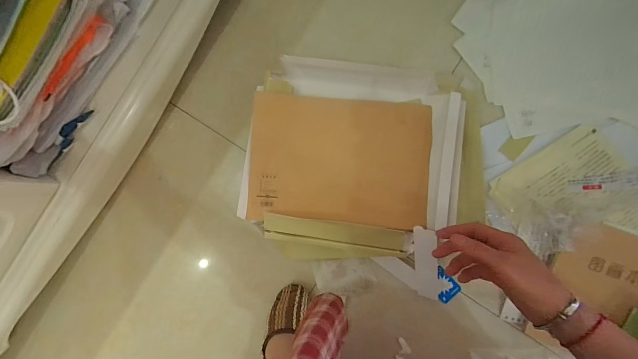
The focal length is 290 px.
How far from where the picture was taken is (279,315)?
0.487 m

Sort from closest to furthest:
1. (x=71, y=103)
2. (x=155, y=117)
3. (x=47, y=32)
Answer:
(x=47, y=32)
(x=71, y=103)
(x=155, y=117)

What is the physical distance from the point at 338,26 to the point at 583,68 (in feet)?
1.357

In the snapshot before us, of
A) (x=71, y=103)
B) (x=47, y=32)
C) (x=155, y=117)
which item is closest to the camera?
(x=47, y=32)

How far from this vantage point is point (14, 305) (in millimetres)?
483

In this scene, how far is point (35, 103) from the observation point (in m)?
0.367

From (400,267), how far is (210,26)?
55.5 centimetres

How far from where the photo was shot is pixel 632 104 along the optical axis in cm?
45.6

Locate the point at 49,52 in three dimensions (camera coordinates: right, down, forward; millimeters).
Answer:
(-319, -150, 347)

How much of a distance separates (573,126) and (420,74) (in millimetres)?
264

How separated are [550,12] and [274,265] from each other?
629mm

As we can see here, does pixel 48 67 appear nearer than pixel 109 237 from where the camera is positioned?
Yes

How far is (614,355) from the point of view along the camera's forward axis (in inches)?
10.02

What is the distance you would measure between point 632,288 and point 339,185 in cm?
46.6

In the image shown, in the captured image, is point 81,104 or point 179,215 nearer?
point 81,104

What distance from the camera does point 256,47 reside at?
553 mm

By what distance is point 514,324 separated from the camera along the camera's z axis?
473 mm

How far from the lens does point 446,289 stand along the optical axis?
0.491 metres

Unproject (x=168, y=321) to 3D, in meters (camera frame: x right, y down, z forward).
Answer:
(-0.278, 0.263, 0.542)

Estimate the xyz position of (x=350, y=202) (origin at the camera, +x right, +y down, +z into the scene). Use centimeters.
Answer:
(5.1, 3.7, 47.4)

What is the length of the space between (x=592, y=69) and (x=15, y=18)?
31.14 inches

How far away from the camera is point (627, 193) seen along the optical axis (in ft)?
1.246

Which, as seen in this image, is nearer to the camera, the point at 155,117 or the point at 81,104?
the point at 81,104
